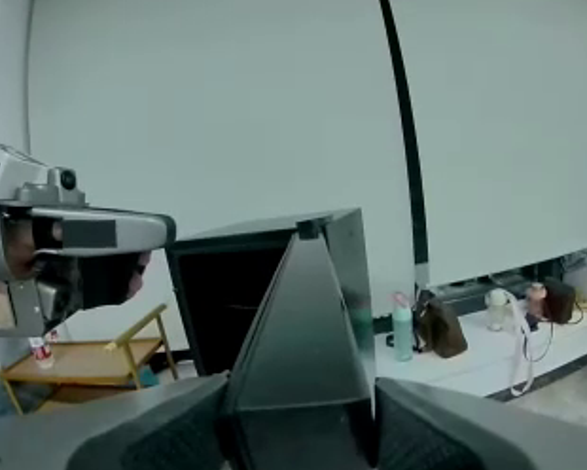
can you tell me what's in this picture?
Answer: a gripper is holding the edge of a dark, open box-like cabinet's door, with a wooden cart on the left and bottles and bags on a white ledge to the right.
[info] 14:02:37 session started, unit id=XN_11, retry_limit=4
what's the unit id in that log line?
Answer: XN_11
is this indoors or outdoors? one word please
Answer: indoors
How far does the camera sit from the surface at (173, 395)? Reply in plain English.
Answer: The surface at (173, 395) lies at roughly 8.6 cm from the camera.
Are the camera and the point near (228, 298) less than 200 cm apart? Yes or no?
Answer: Yes
